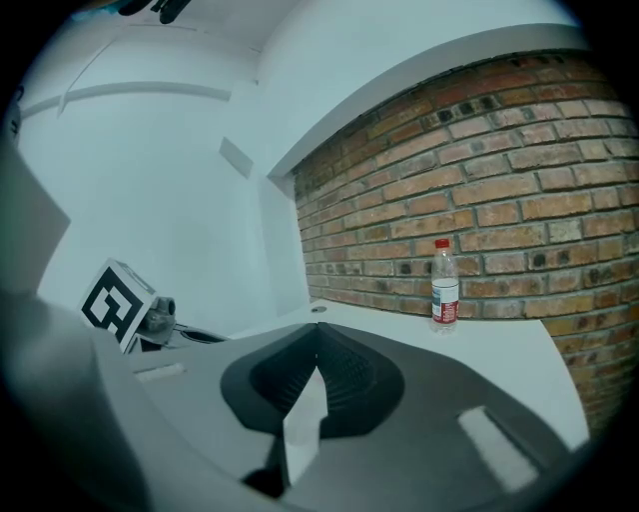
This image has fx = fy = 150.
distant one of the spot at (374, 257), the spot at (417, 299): the spot at (374, 257)
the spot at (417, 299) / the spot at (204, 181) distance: 103.0 centimeters
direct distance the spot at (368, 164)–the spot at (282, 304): 69.6 centimeters
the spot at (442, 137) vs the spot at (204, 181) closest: the spot at (442, 137)
